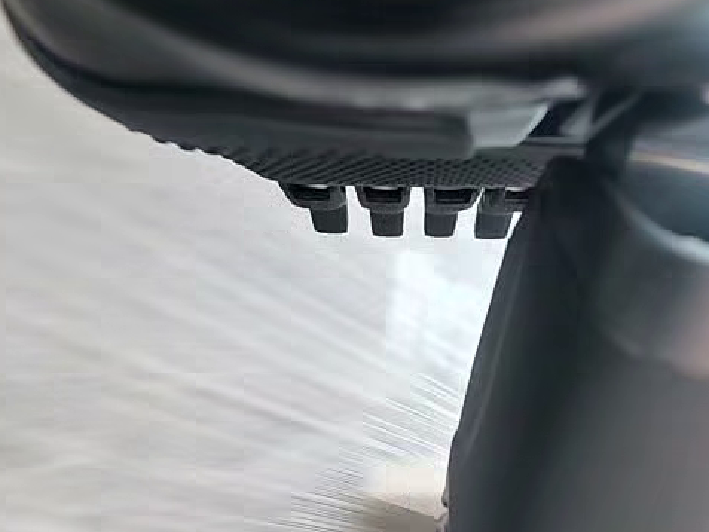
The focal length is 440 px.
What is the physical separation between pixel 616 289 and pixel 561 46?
0.03 meters

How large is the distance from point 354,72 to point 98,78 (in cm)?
3.1

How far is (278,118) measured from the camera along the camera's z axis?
0.193ft

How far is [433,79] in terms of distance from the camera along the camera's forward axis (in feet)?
0.16

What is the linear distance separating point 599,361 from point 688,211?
2.0cm

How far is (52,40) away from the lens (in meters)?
0.05

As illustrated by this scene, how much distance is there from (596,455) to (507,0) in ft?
0.17

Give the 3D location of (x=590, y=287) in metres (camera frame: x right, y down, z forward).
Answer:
(0.027, 0.002, 0.048)

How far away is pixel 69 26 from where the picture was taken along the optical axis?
0.05m

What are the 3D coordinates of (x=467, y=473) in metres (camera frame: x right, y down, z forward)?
(0.017, 0.031, 0.063)

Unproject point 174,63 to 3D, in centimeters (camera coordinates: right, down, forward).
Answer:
(-2.0, -2.3, 5.3)

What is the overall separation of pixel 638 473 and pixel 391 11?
58mm

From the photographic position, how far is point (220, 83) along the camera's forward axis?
5.5 cm

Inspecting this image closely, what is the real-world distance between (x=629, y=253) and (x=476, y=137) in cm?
2.3

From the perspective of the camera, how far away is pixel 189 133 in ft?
0.21

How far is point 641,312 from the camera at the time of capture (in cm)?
4.5

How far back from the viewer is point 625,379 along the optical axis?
4.6 cm

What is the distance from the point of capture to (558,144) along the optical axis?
55 millimetres
